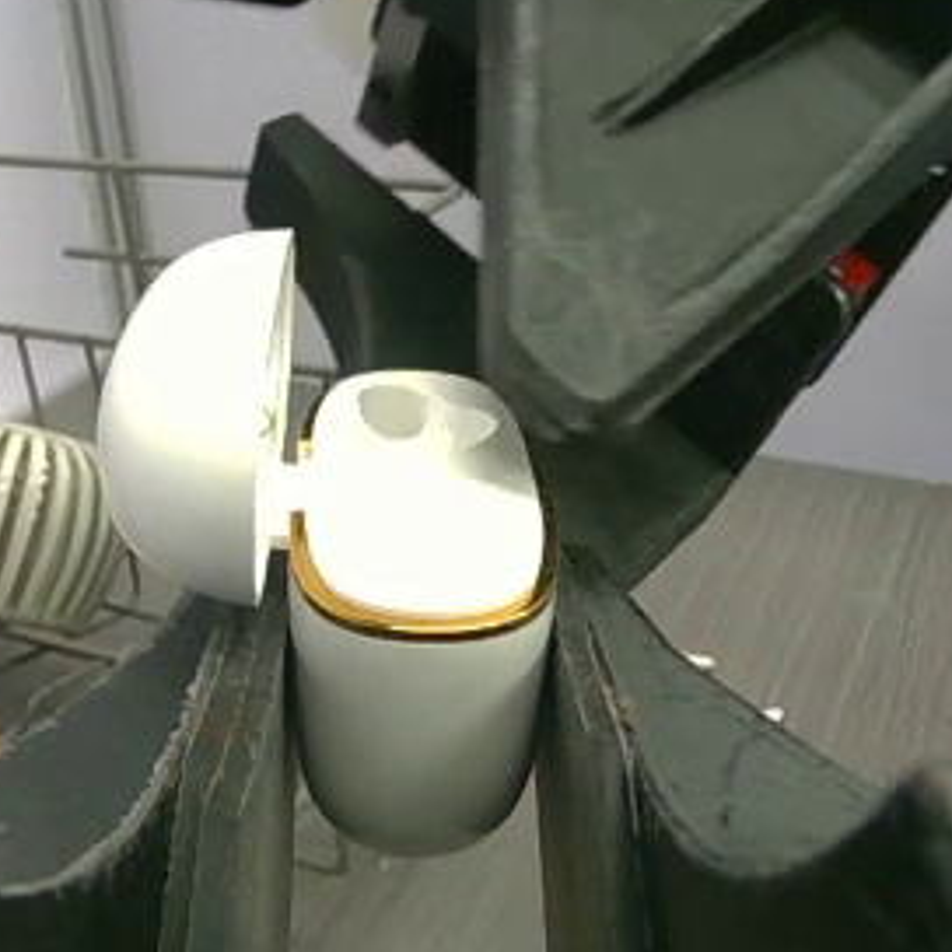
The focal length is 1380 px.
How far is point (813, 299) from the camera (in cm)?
19.4
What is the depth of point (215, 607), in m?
0.119
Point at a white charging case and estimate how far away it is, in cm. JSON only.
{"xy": [404, 516], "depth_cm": 11.8}
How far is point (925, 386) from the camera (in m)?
0.782
